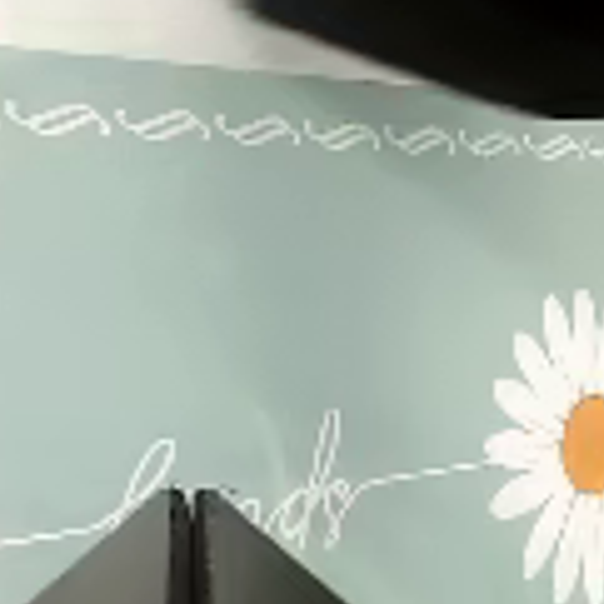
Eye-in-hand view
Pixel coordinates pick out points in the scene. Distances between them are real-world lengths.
Tell me the distance between the spot at (157, 172) and the spot at (306, 157). Tell me briefly.
Answer: About 0.058 metres, straight-line.
Depth estimate for the spot at (37, 351), please. Tell me briefly.
Answer: Its depth is about 0.327 metres.
Range to the spot at (306, 157)? Tell me briefly.
Answer: The spot at (306, 157) sits about 0.391 metres away.
